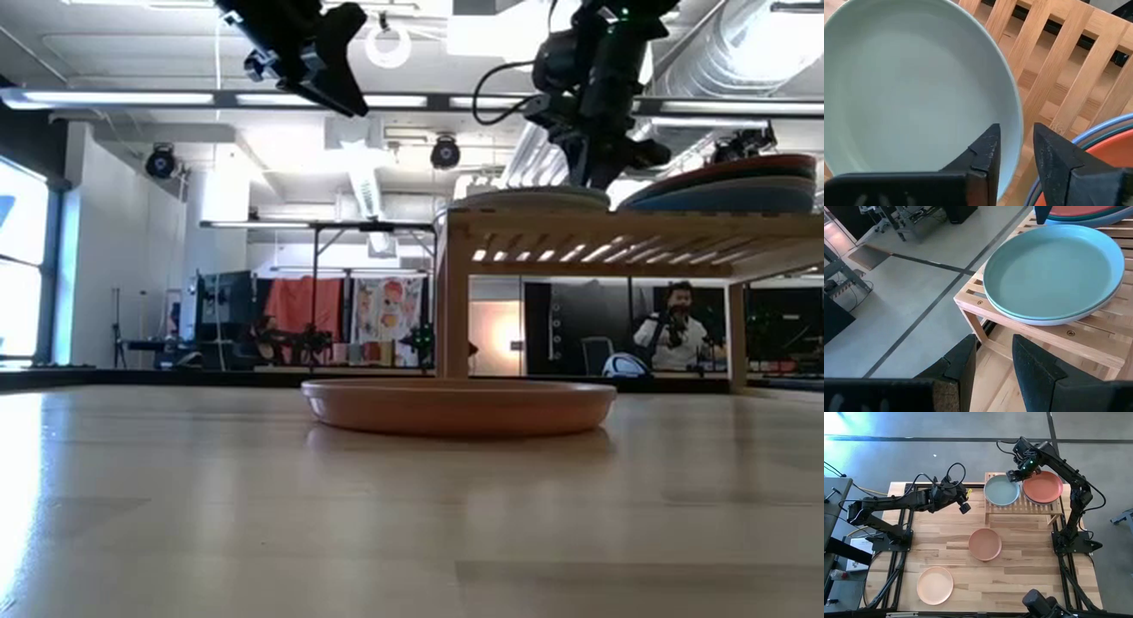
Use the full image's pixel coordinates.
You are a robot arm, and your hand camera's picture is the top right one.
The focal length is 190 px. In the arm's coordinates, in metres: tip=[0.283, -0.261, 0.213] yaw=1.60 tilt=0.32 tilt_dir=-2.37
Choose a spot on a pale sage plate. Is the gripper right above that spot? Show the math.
Pale sage plate: at (912, 85)
Where the gripper would land: (1020, 125)
Offset right in the image ≈ -0.095 m
Offset up in the image ≈ 0.023 m
Image right, in the arm's axes = (cos(yaw), sin(yaw)) = (cos(1.60), sin(1.60)) = (-0.029, 1.000)
Image up, in the arm's axes = (-sin(yaw), cos(yaw)) = (-1.000, -0.029)
Move = offset right * image right + offset up * image up = -0.095 * (-0.029, 1.000) + 0.023 * (-1.000, -0.029) = (-0.020, -0.096) m
New position = tip + move = (0.283, -0.261) + (-0.020, -0.096) = (0.263, -0.357) m
Distance to move = sqrt((-0.020)^2 + (-0.096)^2) = 0.098 m
Lined up (within 0.02 m)? 0.098 >= 0.02, so no
